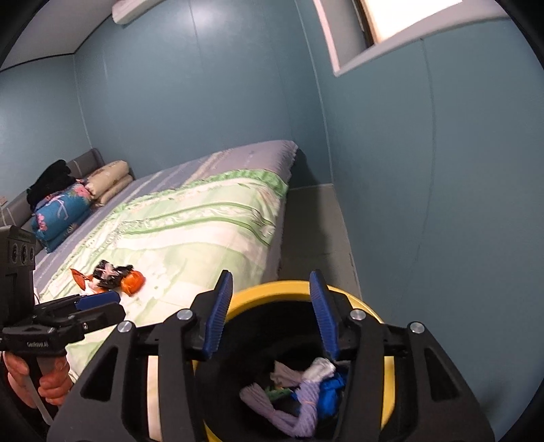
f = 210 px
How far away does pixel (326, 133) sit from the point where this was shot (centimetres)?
154.2

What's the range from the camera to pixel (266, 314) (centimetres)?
30.4

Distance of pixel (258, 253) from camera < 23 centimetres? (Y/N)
N

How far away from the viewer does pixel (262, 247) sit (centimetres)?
54.2

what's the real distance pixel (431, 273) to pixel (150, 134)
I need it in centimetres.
227.3

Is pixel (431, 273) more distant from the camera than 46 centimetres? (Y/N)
N

